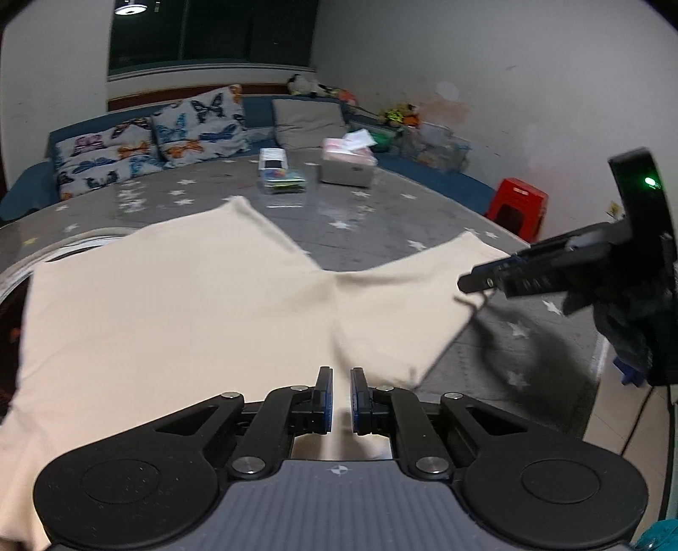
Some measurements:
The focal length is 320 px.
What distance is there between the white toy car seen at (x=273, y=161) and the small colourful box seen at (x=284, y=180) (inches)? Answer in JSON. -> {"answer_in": 5.1}
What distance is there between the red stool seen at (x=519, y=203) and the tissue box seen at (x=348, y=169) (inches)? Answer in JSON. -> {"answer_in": 59.7}
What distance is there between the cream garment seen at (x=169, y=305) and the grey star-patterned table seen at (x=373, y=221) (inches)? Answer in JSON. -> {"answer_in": 10.9}
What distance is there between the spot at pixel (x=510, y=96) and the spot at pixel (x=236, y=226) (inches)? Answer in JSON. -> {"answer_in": 84.9}
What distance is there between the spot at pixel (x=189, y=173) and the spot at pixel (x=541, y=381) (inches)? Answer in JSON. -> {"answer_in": 23.4}
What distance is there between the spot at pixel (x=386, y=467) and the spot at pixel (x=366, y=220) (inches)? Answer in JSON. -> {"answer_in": 14.8}
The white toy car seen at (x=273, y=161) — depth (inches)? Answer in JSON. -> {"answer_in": 21.1}
